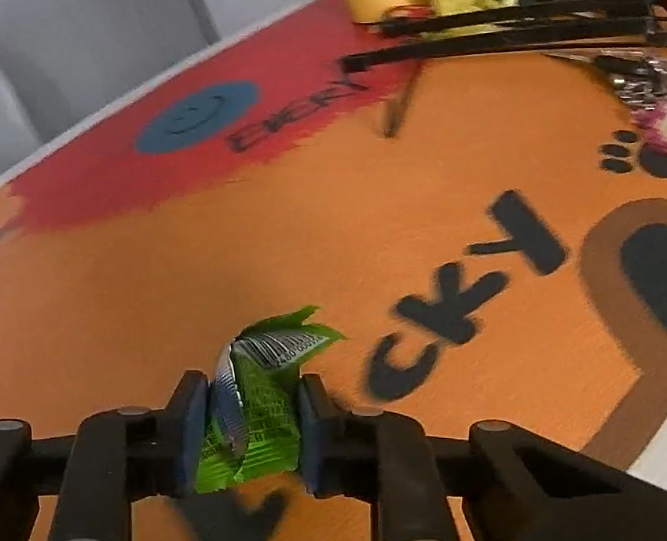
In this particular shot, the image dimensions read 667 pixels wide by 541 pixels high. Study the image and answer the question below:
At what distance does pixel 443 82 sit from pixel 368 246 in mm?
137

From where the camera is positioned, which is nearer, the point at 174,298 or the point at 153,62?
the point at 174,298

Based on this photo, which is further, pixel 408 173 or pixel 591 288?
pixel 408 173

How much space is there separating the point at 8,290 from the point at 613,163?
31.5 cm

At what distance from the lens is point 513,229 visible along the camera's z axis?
0.718 feet

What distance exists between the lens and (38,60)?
1.587m

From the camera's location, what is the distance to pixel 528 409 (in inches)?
6.41

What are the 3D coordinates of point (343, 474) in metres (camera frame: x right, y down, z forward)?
(0.002, 0.035, 0.096)

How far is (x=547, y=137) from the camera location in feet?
0.835

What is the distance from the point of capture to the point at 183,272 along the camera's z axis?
10.21 inches

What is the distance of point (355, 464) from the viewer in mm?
95

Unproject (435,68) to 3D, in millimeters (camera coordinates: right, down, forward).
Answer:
(63, -119, 335)

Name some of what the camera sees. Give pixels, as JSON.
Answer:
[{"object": "crumpled green snack packet", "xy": [259, 395]}]

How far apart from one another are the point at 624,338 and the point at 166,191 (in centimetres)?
25.0

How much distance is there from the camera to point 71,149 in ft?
1.396

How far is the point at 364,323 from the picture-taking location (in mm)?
207

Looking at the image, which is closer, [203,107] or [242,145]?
[242,145]

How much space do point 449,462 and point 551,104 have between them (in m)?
0.232
